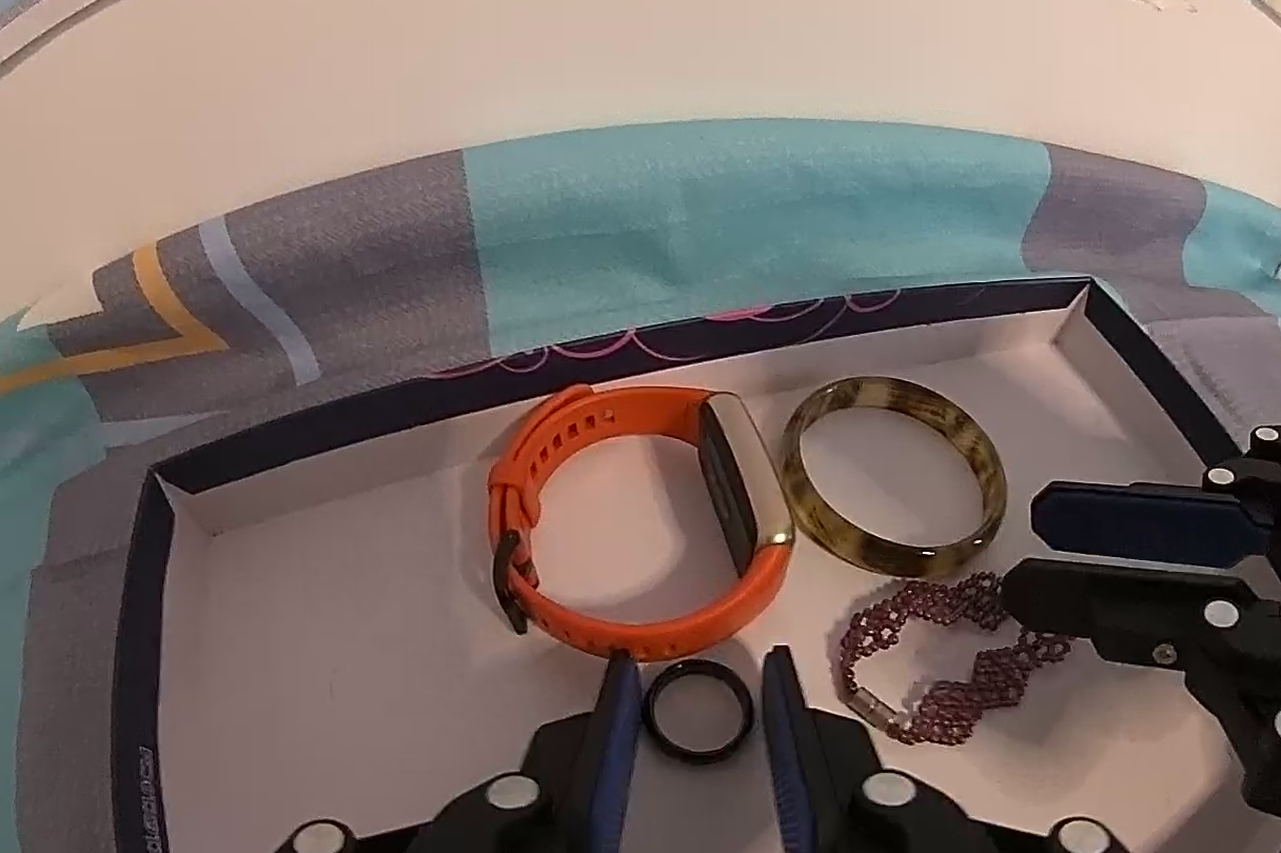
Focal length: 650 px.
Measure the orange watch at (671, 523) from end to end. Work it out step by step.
Real size ≈ 6.2 cm
Edges: (489, 521), (793, 525)
Size in pixels = √((793 − 489)² + (525 − 521)²) = 304 px
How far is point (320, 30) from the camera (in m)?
0.13
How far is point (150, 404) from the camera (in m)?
0.18
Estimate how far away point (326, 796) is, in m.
0.11
